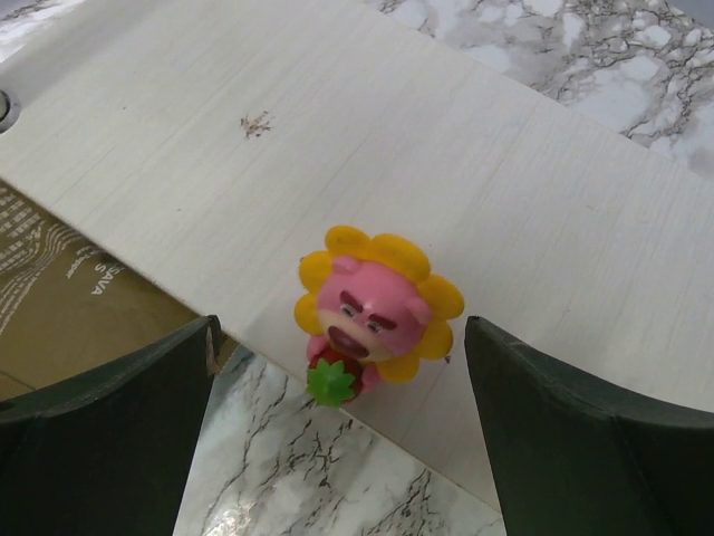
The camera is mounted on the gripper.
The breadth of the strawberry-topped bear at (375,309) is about 58 millimetres.
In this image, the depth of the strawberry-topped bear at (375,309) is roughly 132 millimetres.
